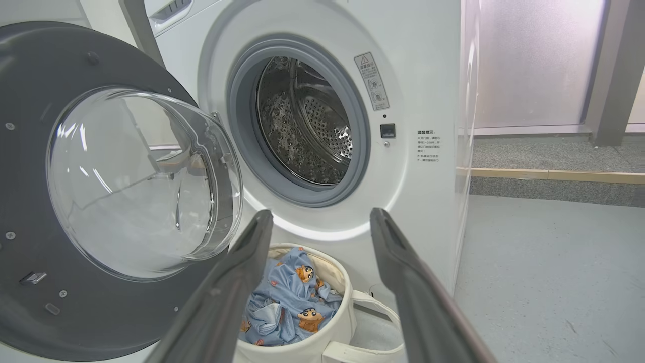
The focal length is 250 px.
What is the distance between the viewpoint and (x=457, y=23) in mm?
273

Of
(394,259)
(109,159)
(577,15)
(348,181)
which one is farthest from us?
(577,15)

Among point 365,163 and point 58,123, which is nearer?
point 58,123

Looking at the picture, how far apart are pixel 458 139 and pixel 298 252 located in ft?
1.292

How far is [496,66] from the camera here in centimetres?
108.3

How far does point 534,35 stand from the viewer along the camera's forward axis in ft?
3.179

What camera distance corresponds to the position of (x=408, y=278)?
0.073 meters

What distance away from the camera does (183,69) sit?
0.547m

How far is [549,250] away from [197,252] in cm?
91.1

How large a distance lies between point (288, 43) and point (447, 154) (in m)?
0.297

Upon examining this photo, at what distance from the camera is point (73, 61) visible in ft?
0.889

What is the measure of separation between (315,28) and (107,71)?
0.930ft

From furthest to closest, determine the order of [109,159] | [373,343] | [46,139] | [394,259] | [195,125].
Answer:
[373,343]
[195,125]
[109,159]
[46,139]
[394,259]

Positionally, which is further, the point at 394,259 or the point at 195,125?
the point at 195,125

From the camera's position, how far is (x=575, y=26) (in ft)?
2.940

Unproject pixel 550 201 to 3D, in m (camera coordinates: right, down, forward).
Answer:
(0.826, 0.083, 0.868)

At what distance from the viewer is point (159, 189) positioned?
1.144ft

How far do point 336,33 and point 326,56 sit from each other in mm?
36

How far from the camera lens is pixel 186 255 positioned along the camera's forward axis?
37.3cm

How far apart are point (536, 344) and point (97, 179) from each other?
0.824m

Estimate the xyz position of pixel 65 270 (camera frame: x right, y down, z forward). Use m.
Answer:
(-0.271, 0.098, 0.254)

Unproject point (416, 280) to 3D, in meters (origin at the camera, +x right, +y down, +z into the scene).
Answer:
(0.028, 0.029, 0.071)

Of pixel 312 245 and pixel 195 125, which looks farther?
pixel 312 245
